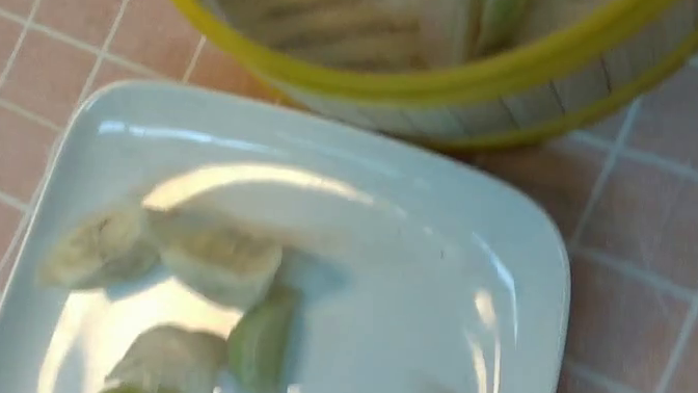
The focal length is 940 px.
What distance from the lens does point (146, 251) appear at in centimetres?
39.8

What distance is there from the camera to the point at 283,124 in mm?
391

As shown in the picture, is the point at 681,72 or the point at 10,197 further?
the point at 10,197

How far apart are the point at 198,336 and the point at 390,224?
9.0 centimetres

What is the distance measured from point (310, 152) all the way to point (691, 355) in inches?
6.61

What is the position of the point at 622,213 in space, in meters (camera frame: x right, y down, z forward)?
(0.103, 0.006, 0.350)

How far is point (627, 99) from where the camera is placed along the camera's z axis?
1.171ft

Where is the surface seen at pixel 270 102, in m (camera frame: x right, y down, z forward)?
(-0.034, -0.041, 0.417)

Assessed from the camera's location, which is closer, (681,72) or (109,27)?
(681,72)

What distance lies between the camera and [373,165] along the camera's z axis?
0.38 metres

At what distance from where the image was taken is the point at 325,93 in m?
0.33

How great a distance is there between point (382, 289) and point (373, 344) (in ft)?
0.07

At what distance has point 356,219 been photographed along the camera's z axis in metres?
0.38

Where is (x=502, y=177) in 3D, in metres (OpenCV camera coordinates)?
(0.060, -0.008, 0.370)

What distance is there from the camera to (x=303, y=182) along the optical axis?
15.51 inches

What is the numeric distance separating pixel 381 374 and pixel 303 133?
0.10 meters

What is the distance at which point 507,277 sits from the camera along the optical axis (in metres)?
0.35

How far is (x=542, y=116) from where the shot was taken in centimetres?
34.5

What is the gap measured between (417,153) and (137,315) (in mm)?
142

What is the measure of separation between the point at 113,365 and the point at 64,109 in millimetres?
128

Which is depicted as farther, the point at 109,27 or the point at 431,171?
the point at 109,27
